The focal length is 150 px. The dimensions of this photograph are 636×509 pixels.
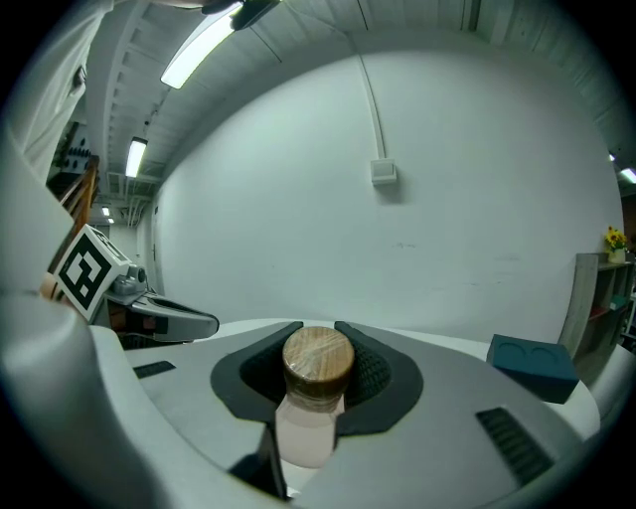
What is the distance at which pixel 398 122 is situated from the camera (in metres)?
0.456

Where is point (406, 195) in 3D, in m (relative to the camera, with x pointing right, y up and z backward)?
(0.312, 0.205, -0.476)

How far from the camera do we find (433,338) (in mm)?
427

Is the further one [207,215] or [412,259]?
[207,215]

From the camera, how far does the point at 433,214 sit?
17.40 inches

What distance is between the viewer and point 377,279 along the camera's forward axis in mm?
536

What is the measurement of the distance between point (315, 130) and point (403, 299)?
836 mm

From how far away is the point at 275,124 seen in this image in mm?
706

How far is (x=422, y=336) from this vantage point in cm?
45.0

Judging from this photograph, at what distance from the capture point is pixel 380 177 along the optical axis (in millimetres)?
473

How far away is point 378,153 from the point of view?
0.504 metres

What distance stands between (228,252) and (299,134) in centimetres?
82.1

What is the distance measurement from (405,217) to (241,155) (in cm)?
103.0

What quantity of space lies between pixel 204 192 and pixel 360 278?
54.76 inches

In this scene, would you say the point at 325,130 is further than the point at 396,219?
Yes

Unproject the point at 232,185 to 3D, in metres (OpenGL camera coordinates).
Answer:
(-0.584, 0.447, -0.869)

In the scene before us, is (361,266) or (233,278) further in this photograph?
(233,278)
